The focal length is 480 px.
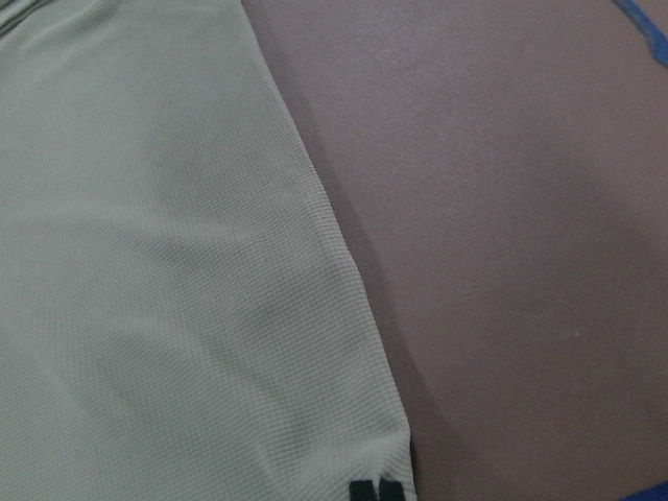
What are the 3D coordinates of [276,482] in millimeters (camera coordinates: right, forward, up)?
(-22, 180, -87)

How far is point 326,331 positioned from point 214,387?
0.173 ft

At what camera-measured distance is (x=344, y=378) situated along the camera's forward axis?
0.186 meters

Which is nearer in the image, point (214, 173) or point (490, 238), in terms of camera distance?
point (490, 238)

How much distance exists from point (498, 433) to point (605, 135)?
0.403 feet

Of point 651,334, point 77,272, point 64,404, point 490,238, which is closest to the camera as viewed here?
point 651,334

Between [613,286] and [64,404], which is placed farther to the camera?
[64,404]

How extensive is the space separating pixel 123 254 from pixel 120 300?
0.075 feet

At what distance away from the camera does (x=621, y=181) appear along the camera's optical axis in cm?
18.4

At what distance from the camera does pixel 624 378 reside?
0.163 m

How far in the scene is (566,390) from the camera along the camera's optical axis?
166 mm

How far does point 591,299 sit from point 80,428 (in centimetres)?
21.3

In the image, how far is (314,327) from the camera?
197mm

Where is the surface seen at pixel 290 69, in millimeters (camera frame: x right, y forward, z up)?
(-23, 246, 92)

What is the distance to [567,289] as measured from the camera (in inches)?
6.96

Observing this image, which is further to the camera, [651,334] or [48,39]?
[48,39]

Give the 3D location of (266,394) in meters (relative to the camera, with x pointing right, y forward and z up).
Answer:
(-0.028, 0.194, -0.058)

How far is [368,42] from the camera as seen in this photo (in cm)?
23.8

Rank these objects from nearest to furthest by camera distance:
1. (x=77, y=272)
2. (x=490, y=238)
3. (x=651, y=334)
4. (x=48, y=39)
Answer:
(x=651, y=334) → (x=490, y=238) → (x=77, y=272) → (x=48, y=39)

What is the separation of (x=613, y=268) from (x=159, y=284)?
18.9cm

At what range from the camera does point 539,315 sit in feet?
0.579

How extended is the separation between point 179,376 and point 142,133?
13.3 centimetres

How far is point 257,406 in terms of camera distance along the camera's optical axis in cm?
19.2
